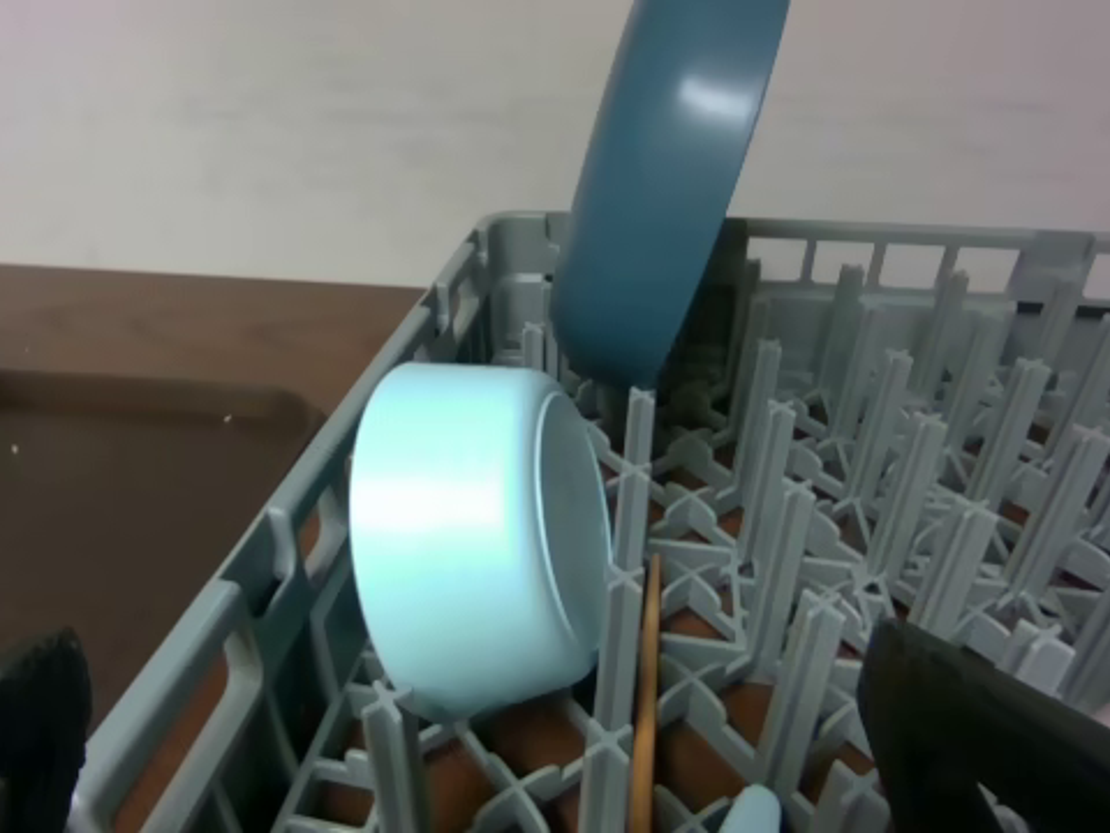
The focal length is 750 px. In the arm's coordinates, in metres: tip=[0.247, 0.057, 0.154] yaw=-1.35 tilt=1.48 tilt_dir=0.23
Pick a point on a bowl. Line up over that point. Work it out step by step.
Bowl: at (475, 533)
Going straight down, the gripper lands: below the picture
Gap right in the picture ≈ -0.004 m
Gap up in the picture ≈ 0.094 m
Picture right, in the arm's axes = (cos(yaw), sin(yaw)) = (cos(-1.35), sin(-1.35)) = (0.219, -0.976)
Picture up, in the arm's axes = (-sin(yaw), cos(yaw)) = (0.976, 0.219)
Move = gap right × picture right + gap up × picture up = -0.004 × (0.219, -0.976) + 0.094 × (0.976, 0.219) = (0.091, 0.024) m
Target = tip + move = (0.247, 0.057) + (0.091, 0.024) = (0.338, 0.081) m
Distance to move = √(0.091² + 0.024²) = 0.094 m
Lined up before moving (within 0.02 m)? 0.094 ≥ 0.02, so no
